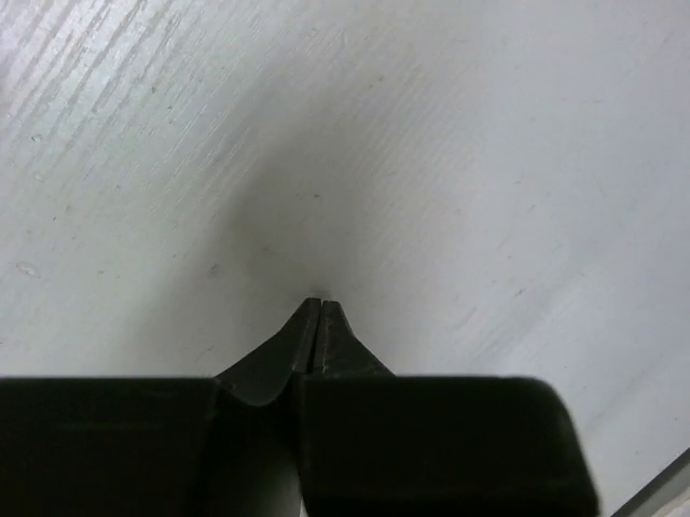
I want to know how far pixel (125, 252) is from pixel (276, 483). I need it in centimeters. roughly 9.5cm
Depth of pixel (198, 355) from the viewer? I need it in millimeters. About 152mm.
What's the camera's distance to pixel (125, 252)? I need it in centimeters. 13.1cm, roughly.
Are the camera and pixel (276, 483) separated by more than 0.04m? Yes
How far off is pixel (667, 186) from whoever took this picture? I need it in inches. About 6.7in.
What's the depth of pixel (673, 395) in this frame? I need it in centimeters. It's 23.4cm away.
